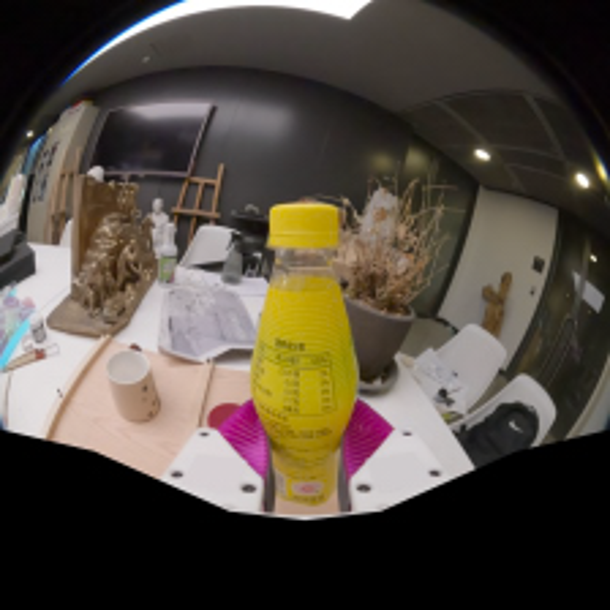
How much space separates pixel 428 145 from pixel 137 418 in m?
3.946

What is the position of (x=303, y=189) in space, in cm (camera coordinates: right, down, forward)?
(-1.9, -123.0, 234.5)

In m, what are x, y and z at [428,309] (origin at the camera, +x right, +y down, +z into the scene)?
(2.163, 0.084, 3.786)

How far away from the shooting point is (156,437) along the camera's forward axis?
0.923ft

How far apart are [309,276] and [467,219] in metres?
4.387

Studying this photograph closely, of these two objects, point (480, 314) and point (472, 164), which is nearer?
point (472, 164)

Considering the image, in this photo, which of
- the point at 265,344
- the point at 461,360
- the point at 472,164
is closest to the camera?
the point at 265,344

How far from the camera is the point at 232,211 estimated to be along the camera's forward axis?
7.457 feet

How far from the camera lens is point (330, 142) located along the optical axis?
85.56 inches

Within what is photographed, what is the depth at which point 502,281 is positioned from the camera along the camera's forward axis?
8.020 feet

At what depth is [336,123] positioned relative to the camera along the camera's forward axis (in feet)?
6.816

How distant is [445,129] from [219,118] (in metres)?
2.632

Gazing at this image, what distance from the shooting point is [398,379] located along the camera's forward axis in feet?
2.094

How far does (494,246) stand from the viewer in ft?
9.188

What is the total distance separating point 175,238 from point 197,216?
0.340m

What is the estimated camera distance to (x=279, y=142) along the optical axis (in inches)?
81.55

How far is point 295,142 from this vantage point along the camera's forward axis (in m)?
2.106

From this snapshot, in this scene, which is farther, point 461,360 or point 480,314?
point 480,314

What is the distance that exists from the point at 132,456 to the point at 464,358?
156.8 centimetres

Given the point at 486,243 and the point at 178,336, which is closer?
the point at 178,336

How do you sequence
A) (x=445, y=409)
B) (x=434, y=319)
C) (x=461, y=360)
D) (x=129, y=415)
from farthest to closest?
(x=434, y=319) > (x=461, y=360) > (x=445, y=409) > (x=129, y=415)

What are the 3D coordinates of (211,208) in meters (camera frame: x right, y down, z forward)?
(-0.979, -0.996, 2.196)

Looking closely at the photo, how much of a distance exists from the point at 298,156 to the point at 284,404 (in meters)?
2.630
